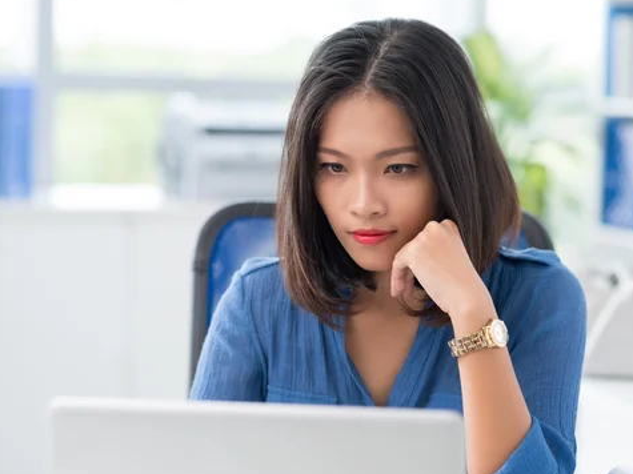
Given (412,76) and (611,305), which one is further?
(611,305)

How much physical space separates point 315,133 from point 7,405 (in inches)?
150

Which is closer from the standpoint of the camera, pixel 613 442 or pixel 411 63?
pixel 411 63

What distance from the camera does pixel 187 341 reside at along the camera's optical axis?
6.34 metres

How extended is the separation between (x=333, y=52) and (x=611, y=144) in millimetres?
4028

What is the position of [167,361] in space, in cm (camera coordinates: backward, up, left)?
(-636, -38, 46)

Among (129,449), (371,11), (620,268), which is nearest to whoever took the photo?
(129,449)

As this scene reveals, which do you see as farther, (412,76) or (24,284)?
(24,284)

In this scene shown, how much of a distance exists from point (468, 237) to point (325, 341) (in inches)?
9.5

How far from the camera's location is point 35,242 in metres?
6.22

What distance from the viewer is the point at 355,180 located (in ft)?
8.24

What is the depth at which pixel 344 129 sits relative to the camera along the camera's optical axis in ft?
8.22

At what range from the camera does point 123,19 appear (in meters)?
7.11

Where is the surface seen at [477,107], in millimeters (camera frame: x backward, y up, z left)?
(-2578, 162, -201)

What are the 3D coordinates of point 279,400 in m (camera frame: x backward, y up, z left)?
(-2.64, -0.21, 0.05)

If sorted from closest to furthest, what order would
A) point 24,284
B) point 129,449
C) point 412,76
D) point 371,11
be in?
1. point 129,449
2. point 412,76
3. point 24,284
4. point 371,11

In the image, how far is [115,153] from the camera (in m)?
7.17

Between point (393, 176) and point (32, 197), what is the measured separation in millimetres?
4133

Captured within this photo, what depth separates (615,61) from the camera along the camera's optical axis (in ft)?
21.1

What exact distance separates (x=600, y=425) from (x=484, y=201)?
71 cm

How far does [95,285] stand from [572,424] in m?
3.91

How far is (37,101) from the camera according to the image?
7.05 meters

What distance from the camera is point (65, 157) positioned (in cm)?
716
